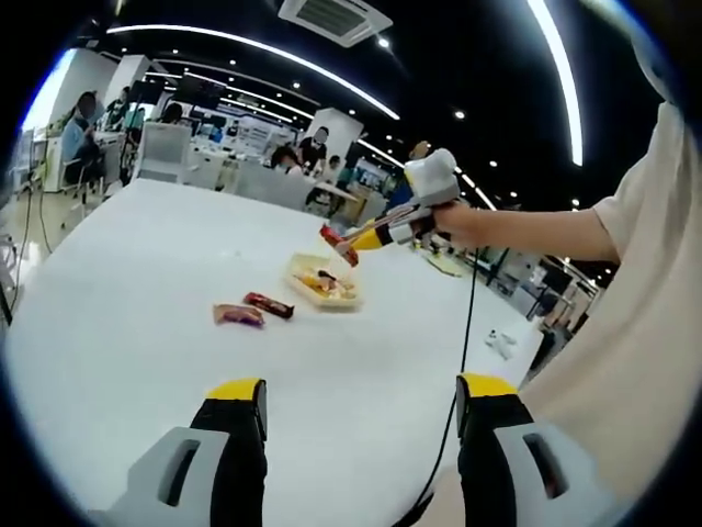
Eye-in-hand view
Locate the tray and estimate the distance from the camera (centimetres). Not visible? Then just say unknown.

column 321, row 281, 55.0 centimetres

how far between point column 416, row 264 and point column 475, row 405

I'd say 121.4 centimetres.

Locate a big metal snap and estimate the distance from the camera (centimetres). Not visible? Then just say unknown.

unknown

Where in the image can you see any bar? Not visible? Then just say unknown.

column 338, row 242

